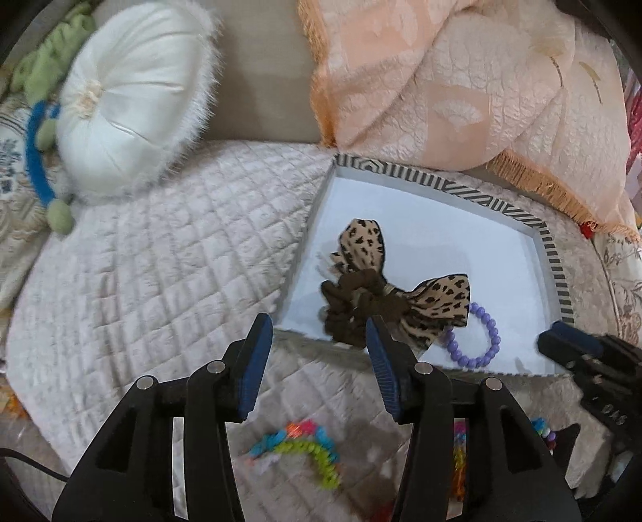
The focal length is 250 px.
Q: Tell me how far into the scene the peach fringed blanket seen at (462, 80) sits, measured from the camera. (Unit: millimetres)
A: 232 mm.
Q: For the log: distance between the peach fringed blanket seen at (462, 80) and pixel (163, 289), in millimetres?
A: 462 mm.
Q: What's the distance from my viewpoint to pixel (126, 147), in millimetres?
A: 238 mm.
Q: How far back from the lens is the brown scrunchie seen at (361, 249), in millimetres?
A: 210 mm.
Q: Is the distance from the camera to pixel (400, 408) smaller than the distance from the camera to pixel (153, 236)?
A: Yes.
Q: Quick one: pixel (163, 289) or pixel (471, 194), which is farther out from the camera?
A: Pixel (471, 194).
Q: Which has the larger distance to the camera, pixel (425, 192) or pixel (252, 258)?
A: Pixel (425, 192).
